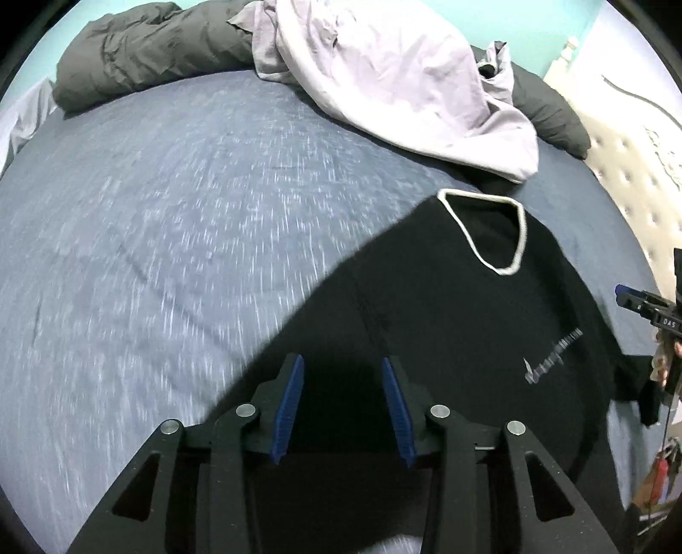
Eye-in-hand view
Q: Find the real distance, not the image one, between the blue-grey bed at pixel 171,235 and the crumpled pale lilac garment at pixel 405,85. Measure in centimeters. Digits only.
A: 40.2
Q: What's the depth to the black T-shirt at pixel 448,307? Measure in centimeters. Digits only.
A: 18.9
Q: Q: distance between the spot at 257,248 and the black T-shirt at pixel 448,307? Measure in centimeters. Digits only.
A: 15.7
